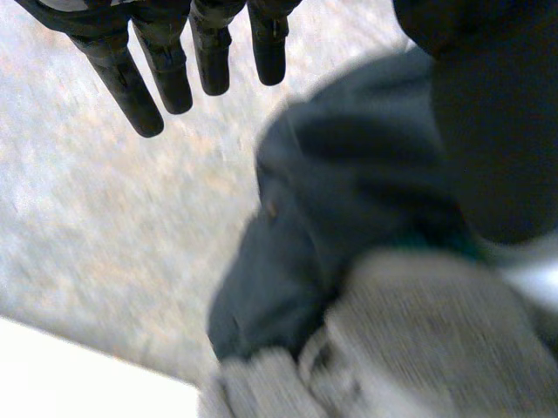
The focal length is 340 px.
What's the camera's distance to pixel (223, 228)? Round it. Tell me briefly.
Looks like 47 cm.
Depth estimate for pixel (173, 255), please. Round it. Tell me briefly.
45 cm from the camera.
How far off is pixel (210, 225) from pixel (181, 146)? Round it. Tell me briefly.
Straight line: 11 cm.
Compute the depth of pixel (44, 274) in camera coordinates. Round it. Tell me briefly.
It's 42 cm away.
Quick sanity check: pixel (181, 146) more than 90 cm out from the camera? Answer yes or no.
No.
Depth estimate for pixel (111, 344), please. Round it. Tell me briefly.
That's 44 cm.
